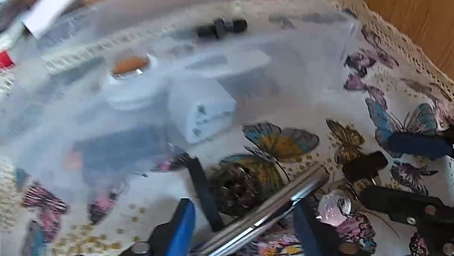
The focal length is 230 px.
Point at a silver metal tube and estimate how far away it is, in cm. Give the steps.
Position in the image: (243, 230)
Edge pixels: (254, 209), (268, 228)
Apparent size = √((268 - 254)² + (228 - 209)²) = 24 px
True size ≈ 1.3 cm
Depth = focal length · true size / apparent size = 230 · 1.3 / 24 = 12.5 cm
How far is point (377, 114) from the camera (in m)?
0.199
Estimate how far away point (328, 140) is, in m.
0.171
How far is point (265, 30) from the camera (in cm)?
26.7
